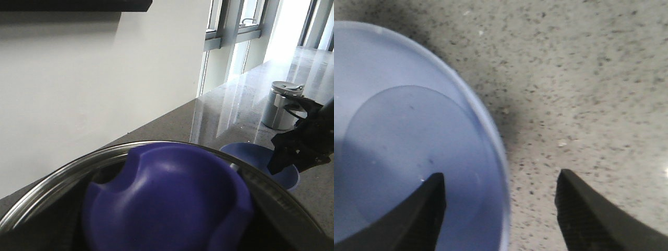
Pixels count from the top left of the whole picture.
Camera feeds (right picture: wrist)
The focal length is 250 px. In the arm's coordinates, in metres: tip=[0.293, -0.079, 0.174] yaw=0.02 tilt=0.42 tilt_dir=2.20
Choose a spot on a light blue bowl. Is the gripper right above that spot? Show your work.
Light blue bowl: at (392, 136)
Where the gripper would land: (504, 189)
Offset right in the picture ≈ -0.092 m
Offset up in the picture ≈ 0.022 m
Picture right, in the arm's axes = (cos(yaw), sin(yaw)) = (cos(0.02), sin(0.02)) = (1.000, 0.020)
Picture up, in the arm's axes = (-sin(yaw), cos(yaw)) = (-0.020, 1.000)
Move = offset right × picture right + offset up × picture up = -0.092 × (1.000, 0.020) + 0.022 × (-0.020, 1.000) = (-0.092, 0.020) m
Goal = tip + move = (0.293, -0.079) + (-0.092, 0.020) = (0.201, -0.059) m
Distance to move = √((-0.092)² + 0.020²) = 0.094 m
Lined up (within 0.02 m)? 0.094 ≥ 0.02, so no
